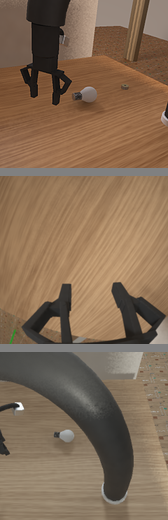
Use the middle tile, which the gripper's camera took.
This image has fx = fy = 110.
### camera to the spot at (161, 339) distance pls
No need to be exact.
36 cm

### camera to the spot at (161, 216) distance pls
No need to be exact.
21 cm

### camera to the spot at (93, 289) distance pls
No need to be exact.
27 cm

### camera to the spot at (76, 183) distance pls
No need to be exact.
17 cm

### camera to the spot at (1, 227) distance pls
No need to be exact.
19 cm

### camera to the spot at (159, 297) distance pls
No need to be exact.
32 cm

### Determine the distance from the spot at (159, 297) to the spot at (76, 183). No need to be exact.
41 cm

